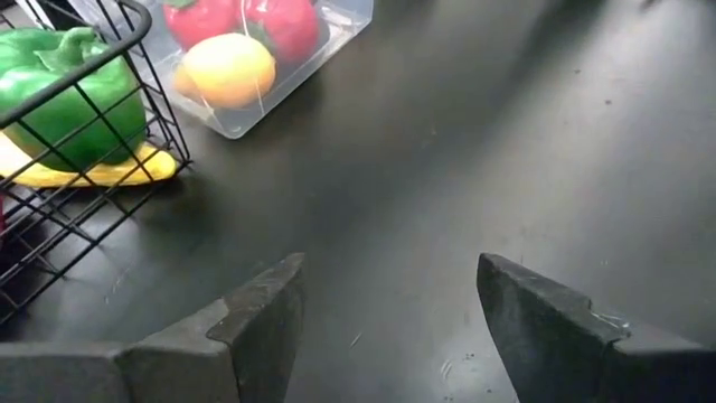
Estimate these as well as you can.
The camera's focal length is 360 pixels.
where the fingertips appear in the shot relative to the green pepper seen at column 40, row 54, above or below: below
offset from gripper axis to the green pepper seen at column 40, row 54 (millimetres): 186 to the left and 66 up
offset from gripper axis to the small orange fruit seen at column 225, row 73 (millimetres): 106 to the left and 56 up
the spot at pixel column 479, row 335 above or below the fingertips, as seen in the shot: below
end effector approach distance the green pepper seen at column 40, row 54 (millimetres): 115
